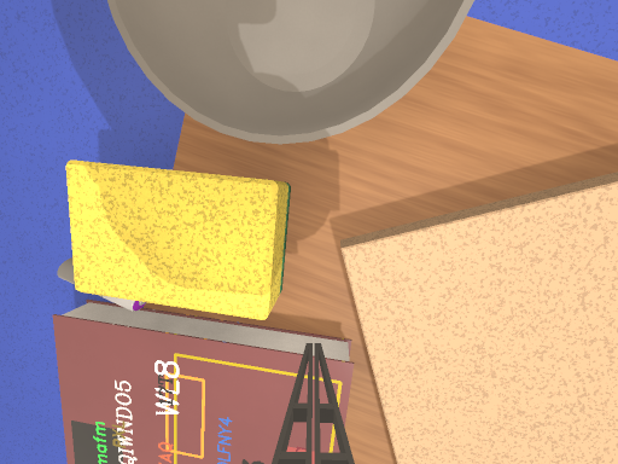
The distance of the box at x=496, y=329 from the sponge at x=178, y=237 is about 15.4 centimetres.
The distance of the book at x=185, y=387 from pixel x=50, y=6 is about 22.5 centimetres.
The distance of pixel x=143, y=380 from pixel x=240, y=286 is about 9.5 centimetres.
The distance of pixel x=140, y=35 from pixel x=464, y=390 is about 21.3 centimetres.
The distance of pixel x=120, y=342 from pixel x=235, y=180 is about 12.0 centimetres.
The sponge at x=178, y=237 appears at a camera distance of 11.2 centimetres.
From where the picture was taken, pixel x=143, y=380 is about 14.4 centimetres away.
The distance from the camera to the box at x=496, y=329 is 11.6 centimetres.
